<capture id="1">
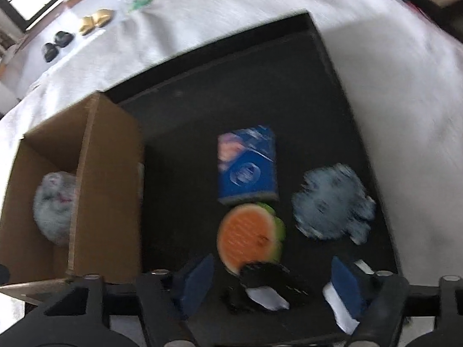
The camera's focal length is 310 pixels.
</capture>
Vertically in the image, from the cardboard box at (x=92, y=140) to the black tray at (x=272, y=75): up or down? up
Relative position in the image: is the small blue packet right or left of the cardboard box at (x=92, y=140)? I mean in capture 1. right
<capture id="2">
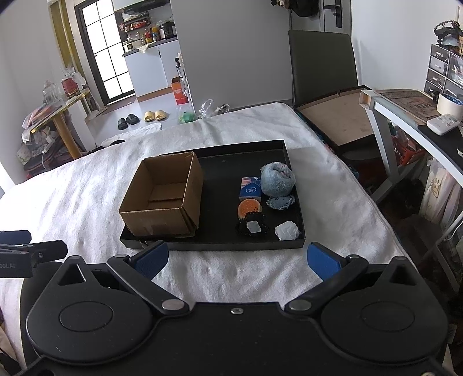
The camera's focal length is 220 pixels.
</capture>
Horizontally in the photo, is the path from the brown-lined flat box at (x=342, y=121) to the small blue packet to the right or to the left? left
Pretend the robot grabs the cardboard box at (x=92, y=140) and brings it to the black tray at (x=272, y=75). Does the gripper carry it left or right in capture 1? right
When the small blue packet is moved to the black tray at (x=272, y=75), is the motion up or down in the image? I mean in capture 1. up
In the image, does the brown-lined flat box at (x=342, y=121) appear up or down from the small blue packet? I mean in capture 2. up
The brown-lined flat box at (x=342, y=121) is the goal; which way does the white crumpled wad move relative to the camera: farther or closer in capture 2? farther
